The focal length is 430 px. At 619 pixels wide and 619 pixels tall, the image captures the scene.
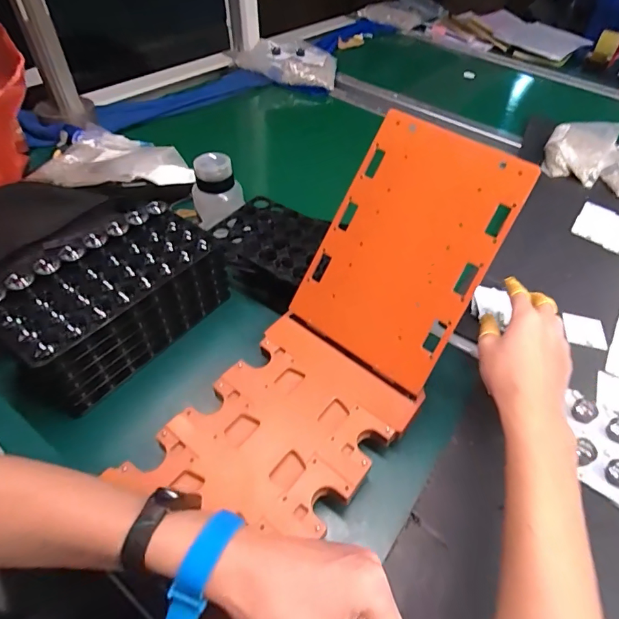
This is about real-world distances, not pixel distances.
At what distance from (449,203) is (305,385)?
0.720 feet

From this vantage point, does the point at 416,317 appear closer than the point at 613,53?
Yes

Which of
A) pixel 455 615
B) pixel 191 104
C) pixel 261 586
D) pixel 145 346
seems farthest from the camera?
pixel 191 104

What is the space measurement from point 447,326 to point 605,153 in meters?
0.570

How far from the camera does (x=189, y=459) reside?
0.386 m

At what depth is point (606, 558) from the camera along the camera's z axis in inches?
13.85

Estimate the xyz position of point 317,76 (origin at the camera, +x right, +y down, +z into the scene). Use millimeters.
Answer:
(19, -509, 888)

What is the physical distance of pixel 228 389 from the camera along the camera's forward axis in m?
0.425

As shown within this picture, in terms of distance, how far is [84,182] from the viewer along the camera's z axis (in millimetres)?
634

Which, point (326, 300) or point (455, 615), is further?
point (326, 300)

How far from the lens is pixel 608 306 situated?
1.662 ft

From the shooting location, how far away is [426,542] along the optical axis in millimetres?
370

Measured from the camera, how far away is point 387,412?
40.5 cm

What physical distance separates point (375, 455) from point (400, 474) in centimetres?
2.8

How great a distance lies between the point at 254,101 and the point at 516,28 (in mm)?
868

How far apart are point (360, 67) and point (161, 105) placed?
1.893 ft

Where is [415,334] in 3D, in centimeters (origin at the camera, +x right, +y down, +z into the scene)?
(10.1, 2.2, 39.8)

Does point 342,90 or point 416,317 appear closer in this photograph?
point 416,317

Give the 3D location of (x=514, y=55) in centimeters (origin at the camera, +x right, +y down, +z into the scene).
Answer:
(58.9, -72.9, 109.2)

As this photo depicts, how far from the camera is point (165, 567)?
0.969 feet

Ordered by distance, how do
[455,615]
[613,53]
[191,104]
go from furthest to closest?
[613,53] > [191,104] > [455,615]

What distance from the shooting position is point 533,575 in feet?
0.811

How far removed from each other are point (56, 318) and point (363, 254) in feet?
0.909
